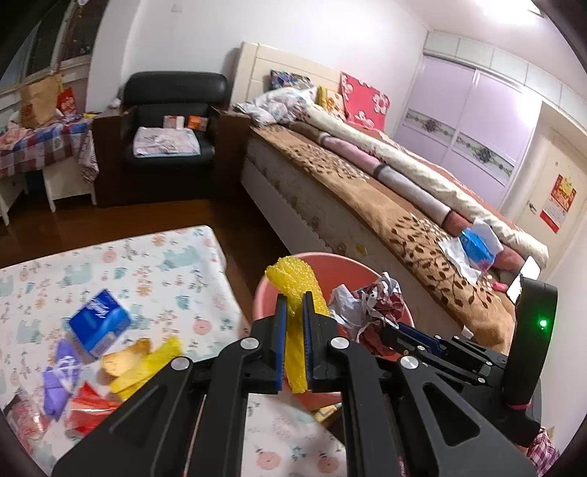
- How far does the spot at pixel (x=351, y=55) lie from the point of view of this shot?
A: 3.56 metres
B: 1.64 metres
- B
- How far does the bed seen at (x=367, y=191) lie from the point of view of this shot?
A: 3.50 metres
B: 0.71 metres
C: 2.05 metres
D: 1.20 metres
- B
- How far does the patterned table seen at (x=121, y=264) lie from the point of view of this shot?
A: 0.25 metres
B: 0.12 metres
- A
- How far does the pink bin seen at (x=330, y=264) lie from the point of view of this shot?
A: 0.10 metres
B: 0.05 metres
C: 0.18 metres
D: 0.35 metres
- D
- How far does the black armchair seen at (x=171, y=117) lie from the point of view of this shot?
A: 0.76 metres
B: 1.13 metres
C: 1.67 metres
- B
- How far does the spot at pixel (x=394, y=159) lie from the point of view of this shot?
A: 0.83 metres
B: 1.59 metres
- A
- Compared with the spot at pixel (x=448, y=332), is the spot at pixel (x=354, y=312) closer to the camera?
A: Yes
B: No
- A
